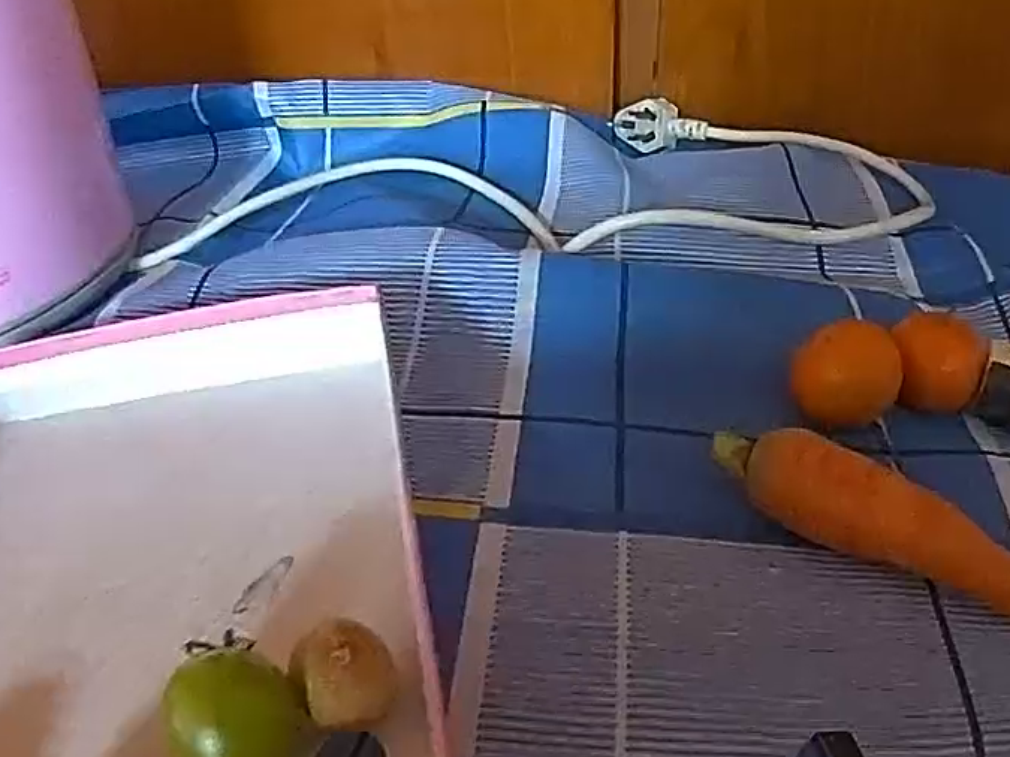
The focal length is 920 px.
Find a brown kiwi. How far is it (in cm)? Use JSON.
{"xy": [343, 672], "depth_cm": 19.4}
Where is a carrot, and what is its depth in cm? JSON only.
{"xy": [894, 518], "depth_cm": 25.0}
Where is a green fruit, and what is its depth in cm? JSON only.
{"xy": [229, 724], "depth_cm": 17.7}
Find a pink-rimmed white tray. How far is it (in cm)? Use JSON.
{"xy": [144, 510], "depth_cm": 26.4}
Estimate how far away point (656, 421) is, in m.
0.311
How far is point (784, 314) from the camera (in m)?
0.354
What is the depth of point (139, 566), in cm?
24.6
